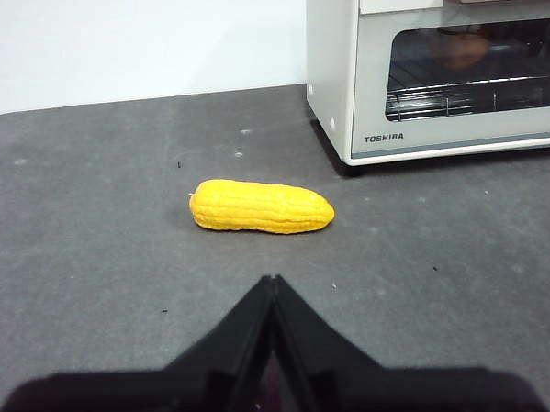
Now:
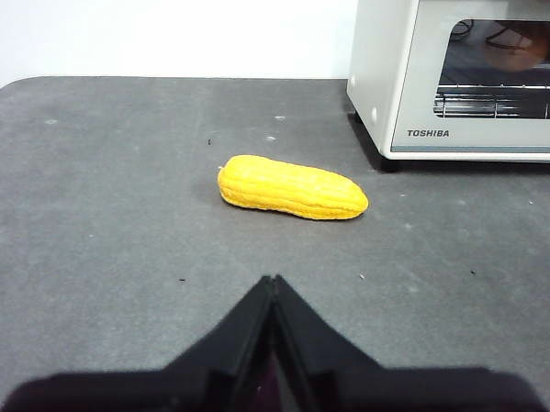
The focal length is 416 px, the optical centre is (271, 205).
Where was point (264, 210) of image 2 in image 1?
[238, 230]
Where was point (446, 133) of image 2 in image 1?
[401, 135]
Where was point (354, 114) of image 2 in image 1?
[316, 120]
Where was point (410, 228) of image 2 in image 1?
[376, 231]
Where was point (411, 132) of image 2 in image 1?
[368, 139]
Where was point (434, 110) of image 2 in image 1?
[388, 113]
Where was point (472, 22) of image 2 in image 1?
[411, 30]
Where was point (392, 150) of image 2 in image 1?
[352, 157]
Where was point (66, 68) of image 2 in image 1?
[29, 102]
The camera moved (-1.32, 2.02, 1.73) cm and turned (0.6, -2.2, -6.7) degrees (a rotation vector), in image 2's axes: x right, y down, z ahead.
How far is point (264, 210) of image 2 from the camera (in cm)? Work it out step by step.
Match in image 1: (238, 230)
Lens distortion: small
With the camera's turn undone = (238, 230) rotated by (-0.6, 2.2, 6.7) degrees = (251, 231)
Parallax in y = 231 - 210 = 21 px
Pixels from centre = 231 - 205 = 26 px
Depth = (focal length * move down - pixels from centre * move ahead) / parallax = (416 * 2.02 - 26 * 1.73) / 21 = (840.32 - 44.98) / 21 = 795.34 / 21 = 37.9 cm
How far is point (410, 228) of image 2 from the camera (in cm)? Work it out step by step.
Match in image 1: (376, 231)
Lens distortion: small
With the camera's turn undone = (376, 231) rotated by (-0.6, 2.2, 6.7) degrees = (389, 249)
Parallax in x = 389 - 410 = -21 px
Pixels from centre = 389 - 271 = 118 px
Depth = (focal length * move right - pixels from centre * move ahead) / parallax = (416 * (-1.32) - 118 * 1.73) / (-21) = (-549.12 - 204.14) / (-21) = -753.26 / (-21) = 35.9 cm
